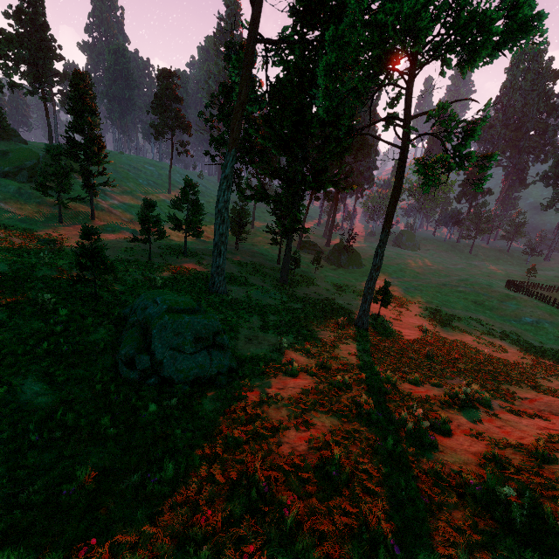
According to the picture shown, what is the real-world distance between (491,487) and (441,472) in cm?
90

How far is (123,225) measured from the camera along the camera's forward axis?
38906 mm

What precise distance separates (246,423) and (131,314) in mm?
7294

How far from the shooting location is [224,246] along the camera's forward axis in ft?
70.5

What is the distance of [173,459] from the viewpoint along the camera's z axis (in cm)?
572

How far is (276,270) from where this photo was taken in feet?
124

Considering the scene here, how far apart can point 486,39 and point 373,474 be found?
718 inches

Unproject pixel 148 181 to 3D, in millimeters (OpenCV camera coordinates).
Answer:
(-31389, -23621, 67188)

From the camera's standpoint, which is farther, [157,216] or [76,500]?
[157,216]

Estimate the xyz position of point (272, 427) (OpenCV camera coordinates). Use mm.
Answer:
(-164, 3706, 6996)

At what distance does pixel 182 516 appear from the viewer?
452 cm

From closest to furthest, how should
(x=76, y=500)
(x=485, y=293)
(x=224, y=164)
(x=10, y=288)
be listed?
(x=76, y=500) < (x=10, y=288) < (x=224, y=164) < (x=485, y=293)

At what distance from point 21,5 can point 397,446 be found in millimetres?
73291

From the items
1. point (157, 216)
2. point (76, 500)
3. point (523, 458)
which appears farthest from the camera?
point (157, 216)

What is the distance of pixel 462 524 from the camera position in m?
4.63

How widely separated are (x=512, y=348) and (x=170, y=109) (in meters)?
67.2

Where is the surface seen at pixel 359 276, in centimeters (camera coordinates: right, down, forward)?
(1326, -51, 4638)

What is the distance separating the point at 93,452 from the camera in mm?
5867

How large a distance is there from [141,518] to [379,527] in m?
3.71

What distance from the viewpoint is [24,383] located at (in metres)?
7.20

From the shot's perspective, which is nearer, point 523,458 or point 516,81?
point 523,458

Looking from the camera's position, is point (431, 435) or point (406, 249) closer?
point (431, 435)

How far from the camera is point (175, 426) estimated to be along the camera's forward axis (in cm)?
697
